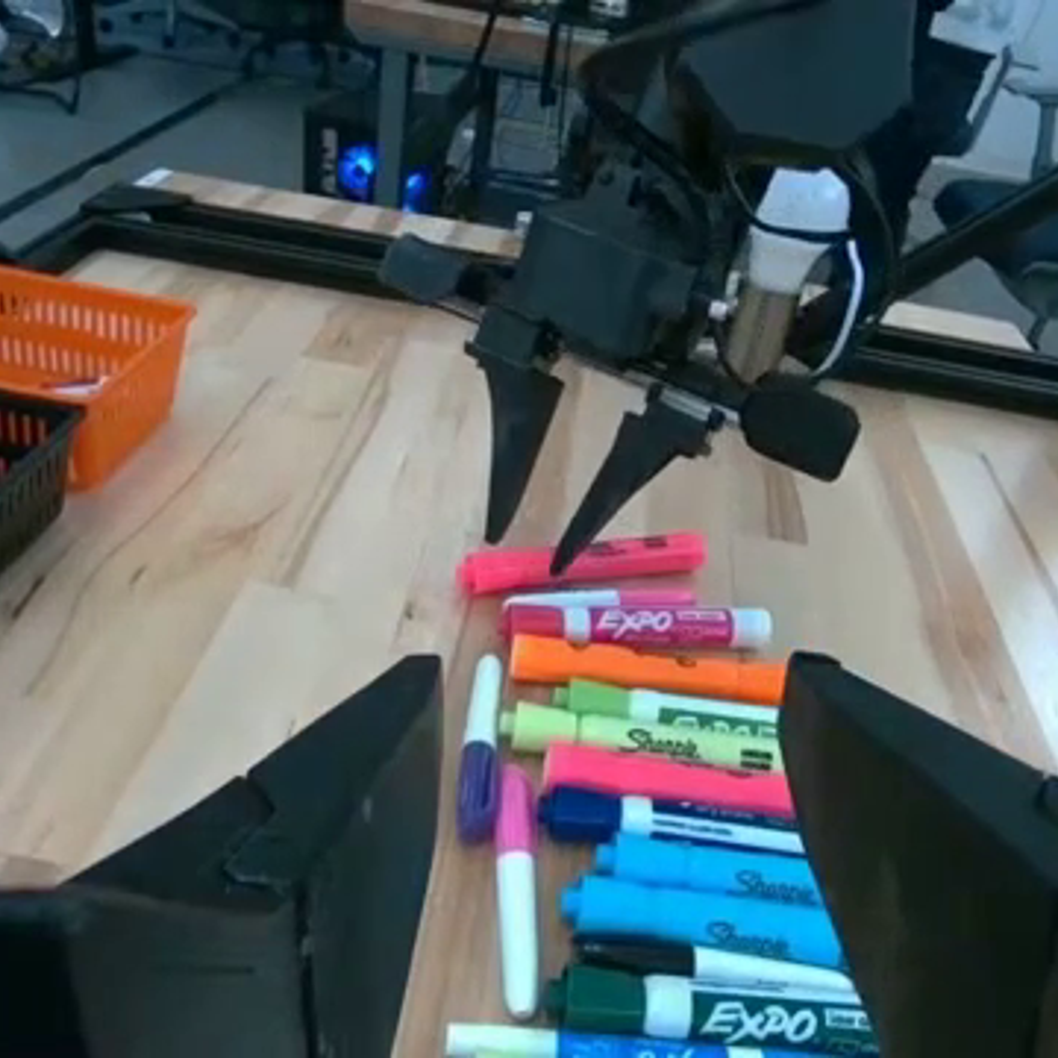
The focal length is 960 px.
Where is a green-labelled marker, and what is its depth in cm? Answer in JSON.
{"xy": [601, 1000], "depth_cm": 27.1}
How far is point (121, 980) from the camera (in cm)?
3.8
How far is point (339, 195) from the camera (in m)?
2.44
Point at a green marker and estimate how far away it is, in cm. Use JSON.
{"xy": [536, 724], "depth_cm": 35.5}
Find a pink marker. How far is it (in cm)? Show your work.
Pixel: (639, 627)
Opposite edges: (503, 622), (771, 630)
Size in pixels = sqrt((771 - 503)**2 + (630 - 622)**2) = 268 px
True size ~ 11.9 cm
Depth = focal length * true size / size in pixels = 960 * 11.9 / 268 = 42.6 cm
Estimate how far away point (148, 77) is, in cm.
418.4
